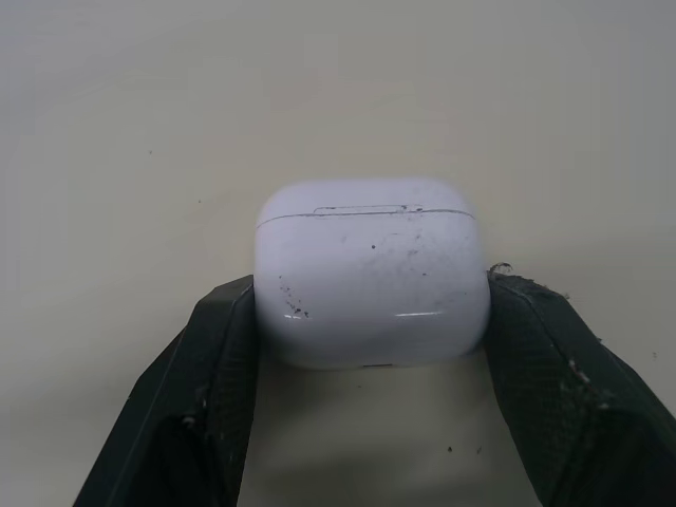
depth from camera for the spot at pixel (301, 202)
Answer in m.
0.091 m.

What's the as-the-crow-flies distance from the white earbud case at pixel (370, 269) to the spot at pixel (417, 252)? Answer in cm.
1.0 cm.

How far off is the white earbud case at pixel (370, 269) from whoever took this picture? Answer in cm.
8.2 cm.

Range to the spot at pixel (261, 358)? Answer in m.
0.097 m.

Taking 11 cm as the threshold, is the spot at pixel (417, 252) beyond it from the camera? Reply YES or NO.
NO.

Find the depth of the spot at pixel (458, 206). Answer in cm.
9.2 cm.

